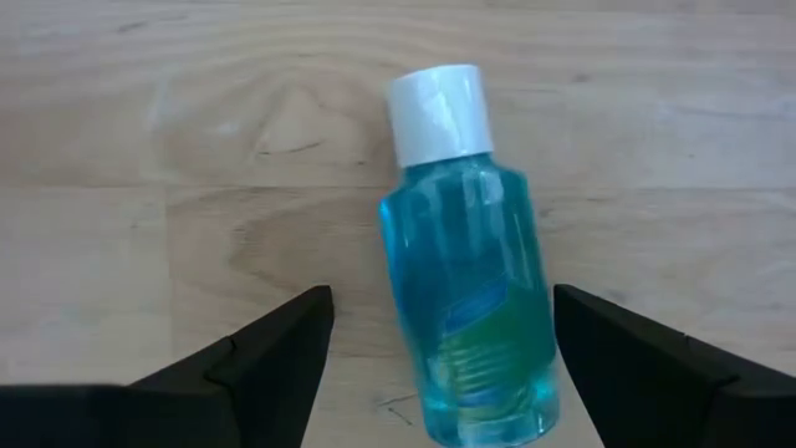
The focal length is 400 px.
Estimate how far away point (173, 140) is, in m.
0.107
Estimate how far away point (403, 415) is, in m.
0.120
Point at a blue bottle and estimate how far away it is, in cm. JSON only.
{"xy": [470, 299], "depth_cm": 9.1}
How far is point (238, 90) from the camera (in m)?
0.106
